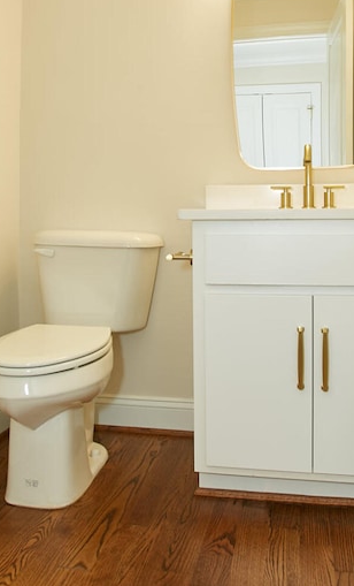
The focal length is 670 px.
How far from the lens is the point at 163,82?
2.42 metres

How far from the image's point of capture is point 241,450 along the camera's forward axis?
197cm

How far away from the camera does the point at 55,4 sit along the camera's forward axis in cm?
247

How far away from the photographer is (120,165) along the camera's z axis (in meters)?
2.48

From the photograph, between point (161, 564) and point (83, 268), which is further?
point (83, 268)

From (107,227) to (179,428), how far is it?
789 mm

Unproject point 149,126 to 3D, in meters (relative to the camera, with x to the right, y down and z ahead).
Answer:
(-0.10, -0.63, 2.45)

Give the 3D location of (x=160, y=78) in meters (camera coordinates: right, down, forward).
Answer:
(-0.06, -0.80, 2.42)

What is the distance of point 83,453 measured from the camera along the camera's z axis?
202 cm

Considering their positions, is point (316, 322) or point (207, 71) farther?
point (207, 71)

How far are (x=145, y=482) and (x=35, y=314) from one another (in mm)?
823

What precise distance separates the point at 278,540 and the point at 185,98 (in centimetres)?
148

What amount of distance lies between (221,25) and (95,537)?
68.0 inches

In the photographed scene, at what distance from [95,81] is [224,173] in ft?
2.02

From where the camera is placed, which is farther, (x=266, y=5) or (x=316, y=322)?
(x=266, y=5)

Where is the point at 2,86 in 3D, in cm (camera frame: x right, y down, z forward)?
(-65, -77, 239)

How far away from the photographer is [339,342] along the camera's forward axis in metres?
1.88

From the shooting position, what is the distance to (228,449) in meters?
1.98

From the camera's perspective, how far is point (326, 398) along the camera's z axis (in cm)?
190

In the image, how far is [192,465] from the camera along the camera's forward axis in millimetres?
2291

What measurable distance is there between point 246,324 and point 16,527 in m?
0.80
